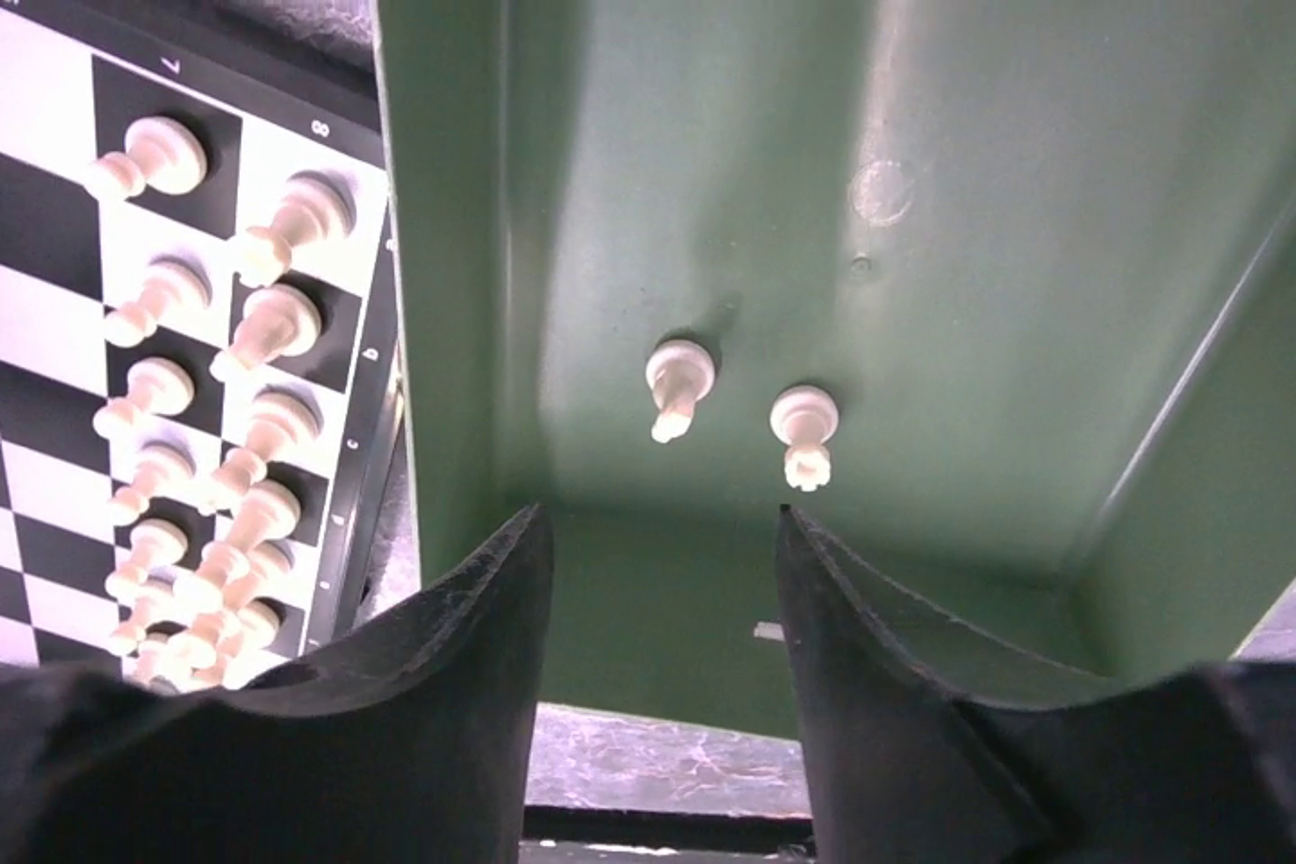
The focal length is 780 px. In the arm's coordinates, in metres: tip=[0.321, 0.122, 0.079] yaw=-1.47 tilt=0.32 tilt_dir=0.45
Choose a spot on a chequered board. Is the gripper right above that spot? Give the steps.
Chequered board: pixel (33, 256)
Going straight down, the gripper lands at: (683, 411)
Error right in the picture ≈ -0.161 m
Error up in the picture ≈ 0.029 m
Picture right, in the arm's axes = (cos(yaw), sin(yaw)) = (cos(-1.47), sin(-1.47)) = (0.101, -0.995)
Picture up, in the arm's axes = (-sin(yaw), cos(yaw)) = (0.995, 0.101)
Move = error right × picture right + error up × picture up = -0.161 × (0.101, -0.995) + 0.029 × (0.995, 0.101) = (0.013, 0.163) m
New position = tip + move = (0.321, 0.122) + (0.013, 0.163) = (0.334, 0.285) m
Distance to move = √(0.013² + 0.163²) = 0.164 m
Lined up (within 0.02 m)? 0.164 ≥ 0.02, so no
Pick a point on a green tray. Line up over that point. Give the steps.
Green tray: pixel (1039, 220)
Going straight down, the gripper lands at: (683, 411)
Error right in the picture ≈ 0.078 m
Error up in the picture ≈ 0.040 m
Picture right, in the arm's axes = (cos(yaw), sin(yaw)) = (cos(-1.47), sin(-1.47)) = (0.101, -0.995)
Picture up, in the arm's axes = (-sin(yaw), cos(yaw)) = (0.995, 0.101)
Move = error right × picture right + error up × picture up = 0.078 × (0.101, -0.995) + 0.040 × (0.995, 0.101) = (0.048, -0.074) m
New position = tip + move = (0.321, 0.122) + (0.048, -0.074) = (0.369, 0.048) m
Distance to move = √(0.048² + (-0.074)²) = 0.088 m
Lined up before moving (within 0.02 m)? 0.088 ≥ 0.02, so no
